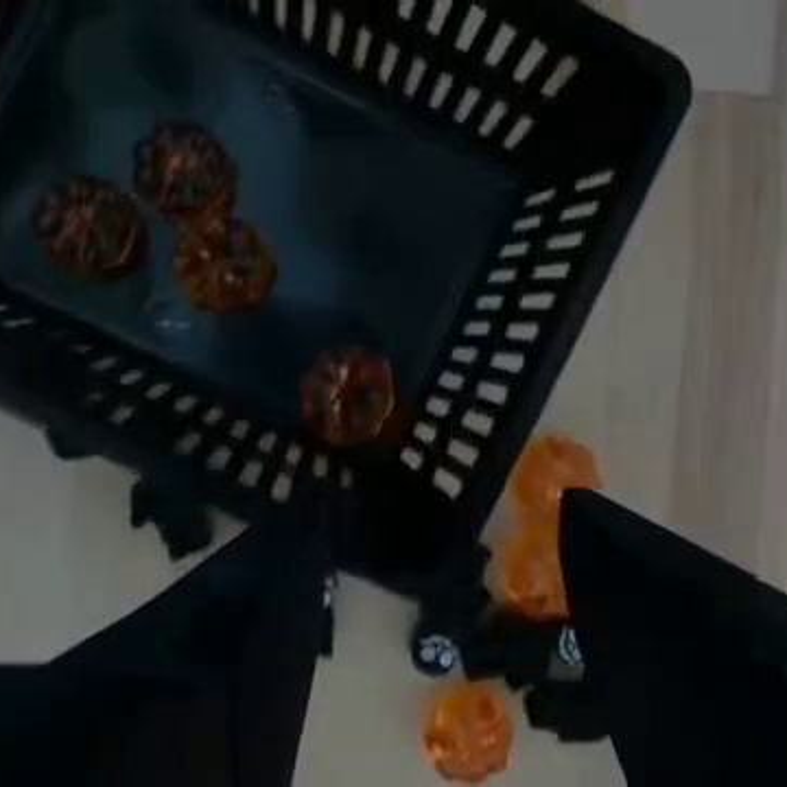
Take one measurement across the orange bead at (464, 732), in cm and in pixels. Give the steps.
Physical span ≈ 2.2 cm
Edge pixels: (425, 732), (510, 732)
Span in the image = 510 - 425 = 85 px
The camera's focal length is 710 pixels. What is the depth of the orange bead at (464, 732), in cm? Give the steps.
Depth = focal length * physical span / span in the image = 710 * 2.2 / 85 = 18.4 cm
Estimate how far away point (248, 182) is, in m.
0.177
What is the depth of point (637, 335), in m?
0.188
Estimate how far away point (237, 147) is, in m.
0.176
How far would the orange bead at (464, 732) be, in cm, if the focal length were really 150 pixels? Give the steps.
Depth = focal length * physical span / span in the image = 150 * 2.2 / 85 = 3.9 cm
